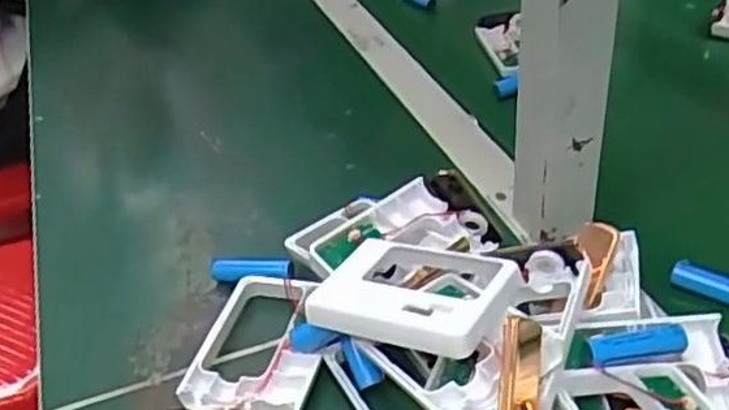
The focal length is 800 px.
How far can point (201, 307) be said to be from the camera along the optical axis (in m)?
0.484

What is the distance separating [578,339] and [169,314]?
24.1 cm

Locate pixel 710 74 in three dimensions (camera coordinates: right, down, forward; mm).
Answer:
(330, -124, 754)

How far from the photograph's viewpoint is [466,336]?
1.182 feet

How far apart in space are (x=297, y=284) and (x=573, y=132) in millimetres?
184

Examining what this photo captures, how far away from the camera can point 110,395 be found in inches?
17.12

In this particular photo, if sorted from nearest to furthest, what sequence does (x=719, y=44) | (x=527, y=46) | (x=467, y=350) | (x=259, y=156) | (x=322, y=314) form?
(x=467, y=350)
(x=322, y=314)
(x=527, y=46)
(x=259, y=156)
(x=719, y=44)

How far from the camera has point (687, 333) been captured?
15.74 inches

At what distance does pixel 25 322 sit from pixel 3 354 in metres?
0.047

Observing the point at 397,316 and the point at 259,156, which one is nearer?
the point at 397,316

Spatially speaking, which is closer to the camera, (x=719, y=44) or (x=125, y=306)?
(x=125, y=306)

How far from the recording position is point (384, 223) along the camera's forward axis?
473 mm

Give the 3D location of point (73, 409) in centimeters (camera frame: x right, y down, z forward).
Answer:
(-15.5, 10.9, 42.7)

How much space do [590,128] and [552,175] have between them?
0.118 ft

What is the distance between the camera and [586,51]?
43.0 centimetres

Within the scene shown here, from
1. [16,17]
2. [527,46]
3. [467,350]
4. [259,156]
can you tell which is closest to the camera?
[467,350]

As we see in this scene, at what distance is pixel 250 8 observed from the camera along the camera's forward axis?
900 mm

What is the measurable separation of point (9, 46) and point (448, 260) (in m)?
0.870

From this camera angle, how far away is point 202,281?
0.497 meters

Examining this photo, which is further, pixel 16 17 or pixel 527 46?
pixel 16 17

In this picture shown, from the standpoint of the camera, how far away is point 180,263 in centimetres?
52.0

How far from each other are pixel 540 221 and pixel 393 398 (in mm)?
154

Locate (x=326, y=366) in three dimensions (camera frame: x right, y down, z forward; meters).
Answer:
(-0.021, 0.087, 0.427)
